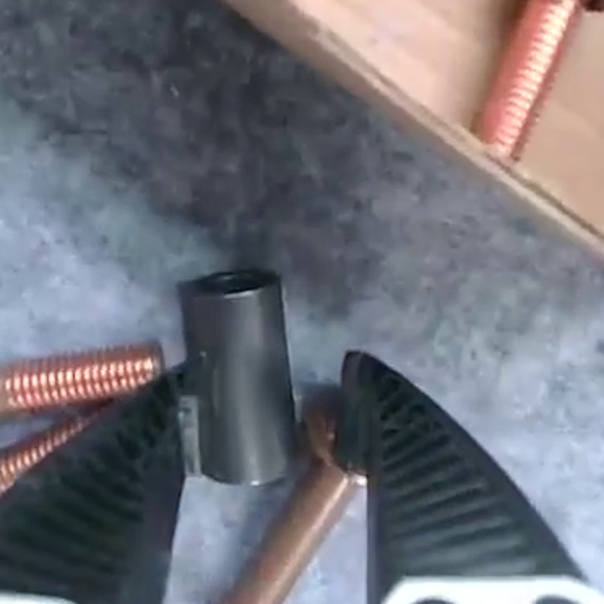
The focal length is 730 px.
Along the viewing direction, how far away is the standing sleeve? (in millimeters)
109 millimeters

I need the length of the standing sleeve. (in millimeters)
33 millimeters

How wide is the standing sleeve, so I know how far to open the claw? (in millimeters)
17 millimeters

